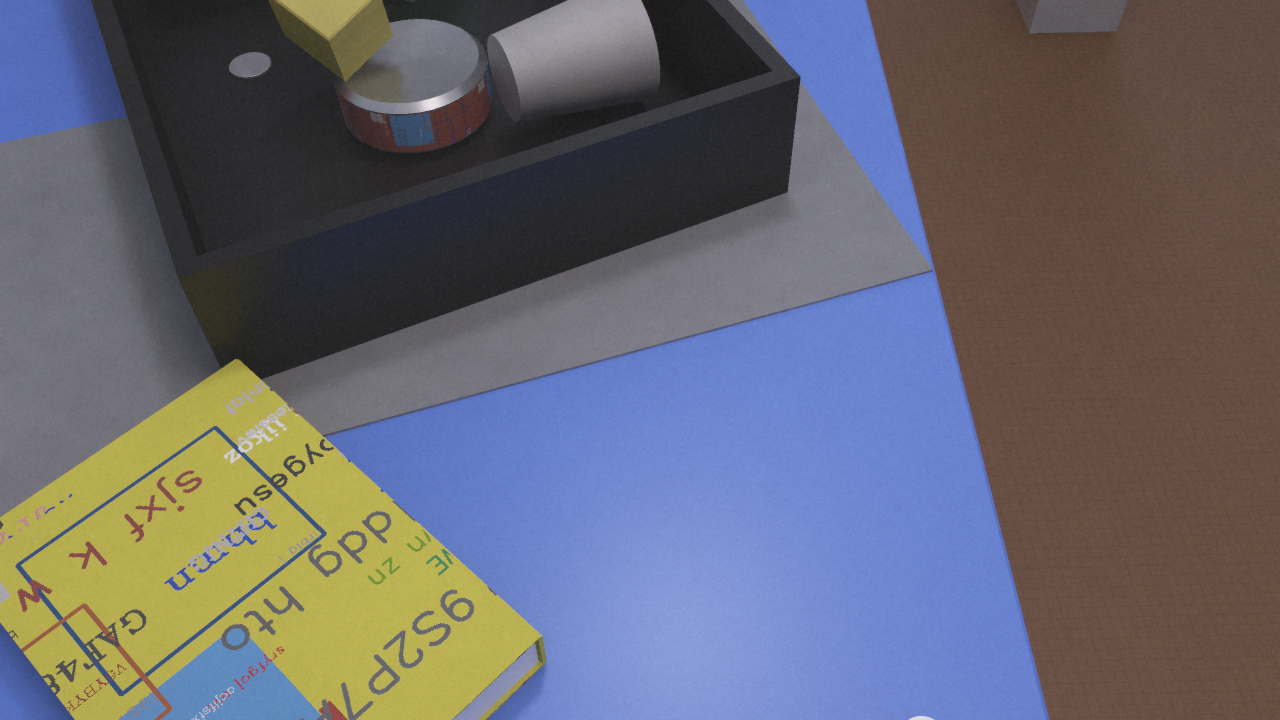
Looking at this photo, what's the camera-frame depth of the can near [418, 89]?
Around 608 mm.
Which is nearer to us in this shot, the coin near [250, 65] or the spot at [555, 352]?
The spot at [555, 352].
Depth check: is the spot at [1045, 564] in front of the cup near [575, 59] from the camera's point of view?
No.
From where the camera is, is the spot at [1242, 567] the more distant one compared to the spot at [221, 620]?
Yes.
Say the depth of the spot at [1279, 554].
Around 1275 mm.
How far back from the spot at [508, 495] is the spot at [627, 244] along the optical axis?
Around 89 mm.
